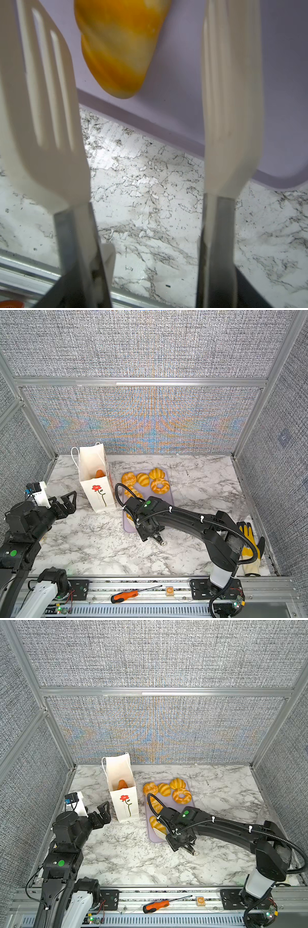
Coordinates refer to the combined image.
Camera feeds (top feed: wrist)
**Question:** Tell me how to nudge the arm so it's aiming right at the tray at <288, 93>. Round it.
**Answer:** 0.11 metres right; 0.06 metres up.

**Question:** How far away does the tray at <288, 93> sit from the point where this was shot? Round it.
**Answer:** About 0.14 metres.

